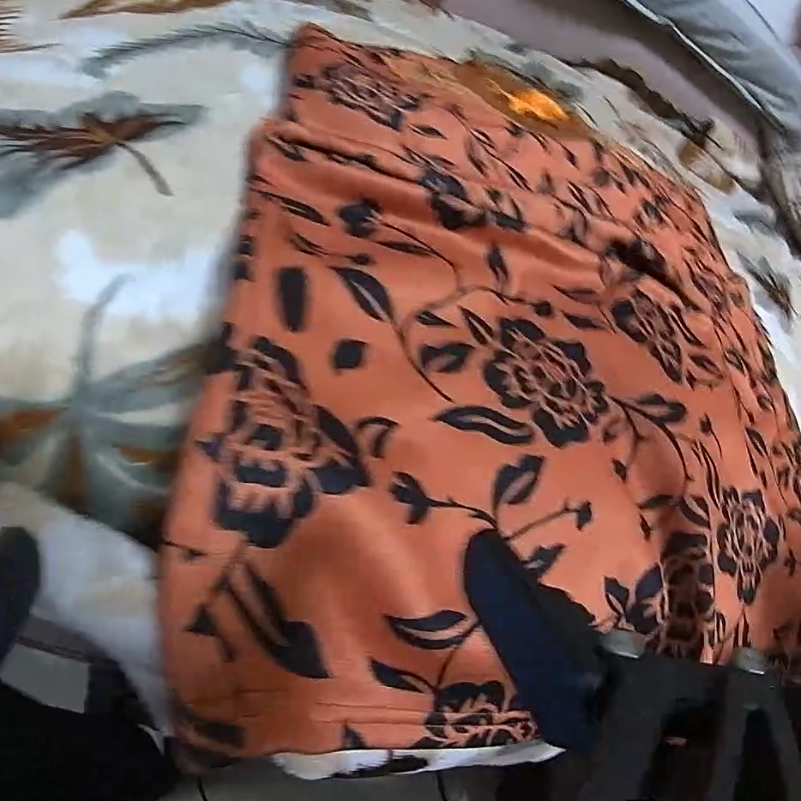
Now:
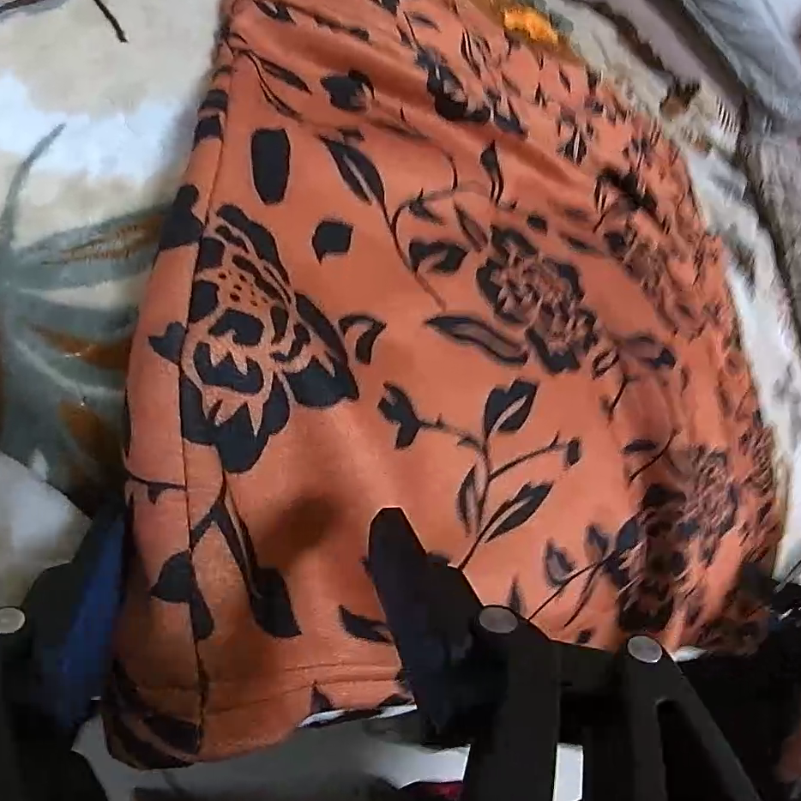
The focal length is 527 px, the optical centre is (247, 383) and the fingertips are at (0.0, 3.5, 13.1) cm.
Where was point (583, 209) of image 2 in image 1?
[589, 286]
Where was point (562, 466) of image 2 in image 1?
[574, 528]
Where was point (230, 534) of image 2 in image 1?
[264, 593]
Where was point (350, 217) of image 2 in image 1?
[363, 334]
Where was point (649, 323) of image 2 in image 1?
[659, 384]
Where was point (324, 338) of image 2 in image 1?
[338, 441]
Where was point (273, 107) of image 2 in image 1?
[293, 246]
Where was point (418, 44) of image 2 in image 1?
[422, 157]
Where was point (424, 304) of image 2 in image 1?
[433, 401]
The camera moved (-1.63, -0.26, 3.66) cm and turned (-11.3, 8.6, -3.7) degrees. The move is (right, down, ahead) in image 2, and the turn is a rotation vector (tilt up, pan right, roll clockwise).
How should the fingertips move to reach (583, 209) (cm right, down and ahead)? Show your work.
Match in image 1: (589, 286)
Lens distortion: too large to triangulate
Depth: about 22.3 cm
Right of the camera: about 17.5 cm
Down from the camera: about -9.0 cm
From the fingertips = (right, down, depth) - fingertips = (17.5, -9.0, 22.3) - (0.0, 3.5, 13.1) = (17.5, -12.5, 9.2) cm
Between the fingers? no
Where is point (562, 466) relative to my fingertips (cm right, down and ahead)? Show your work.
Match in image 1: (574, 528)
Lens distortion: too large to triangulate
Depth: about 17.3 cm
Right of the camera: about 12.0 cm
Down from the camera: about 3.2 cm
From the fingertips = (right, down, depth) - fingertips = (12.0, 3.2, 17.3) - (0.0, 3.5, 13.1) = (12.0, -0.3, 4.2) cm
Between the fingers? no
